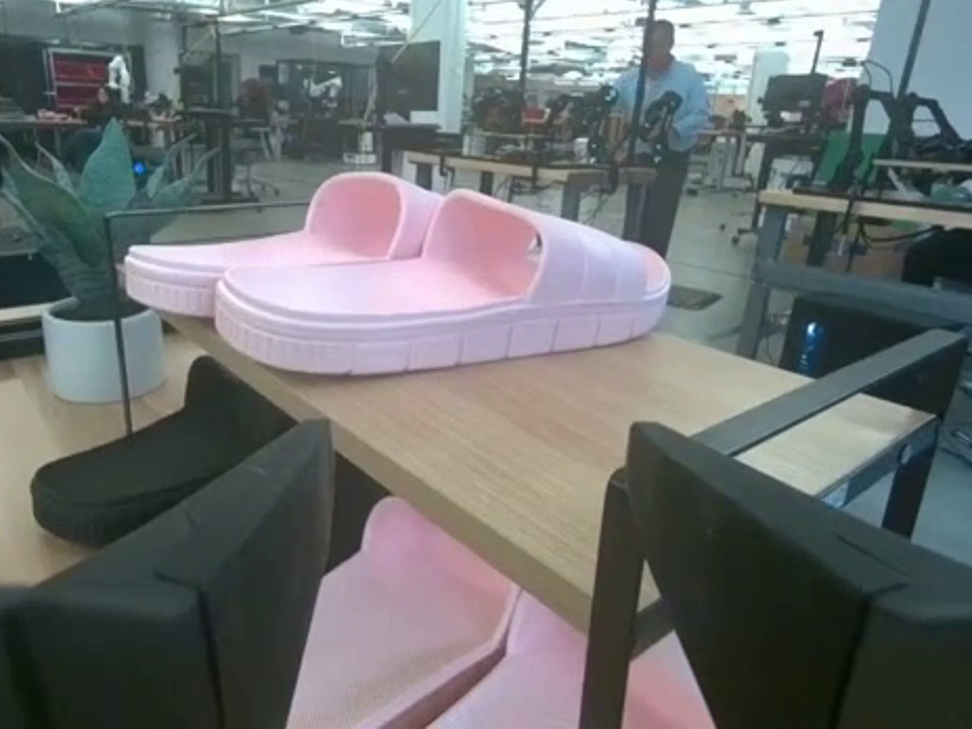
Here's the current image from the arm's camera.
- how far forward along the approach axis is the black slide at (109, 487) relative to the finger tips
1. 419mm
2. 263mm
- 2. 263mm
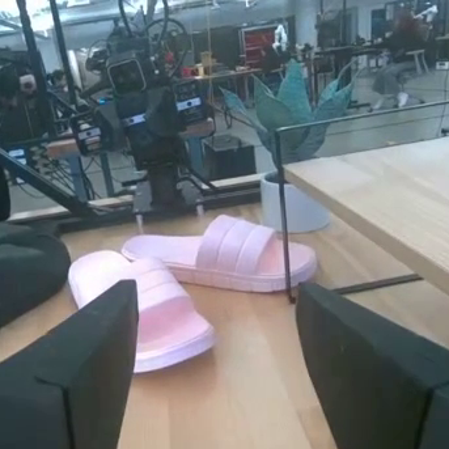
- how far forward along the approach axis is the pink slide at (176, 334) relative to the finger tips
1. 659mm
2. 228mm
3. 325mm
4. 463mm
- 2. 228mm
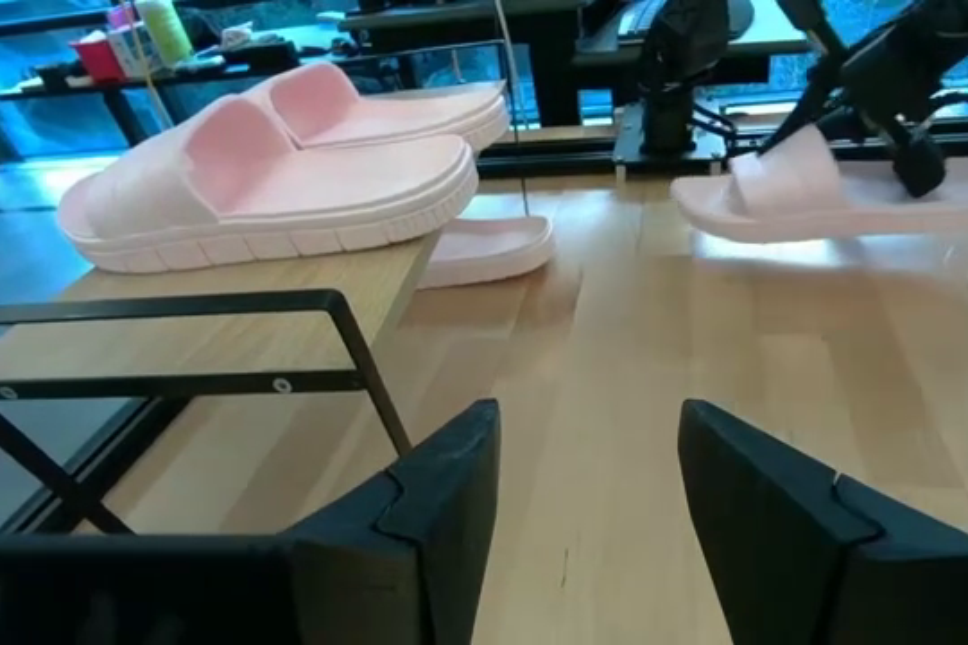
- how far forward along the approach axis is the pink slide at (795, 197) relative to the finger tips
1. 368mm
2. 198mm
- 1. 368mm
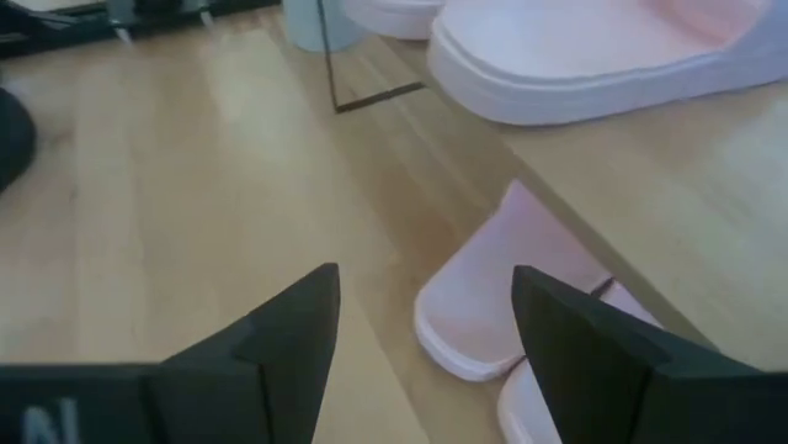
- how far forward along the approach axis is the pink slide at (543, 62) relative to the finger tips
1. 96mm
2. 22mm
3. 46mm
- 1. 96mm
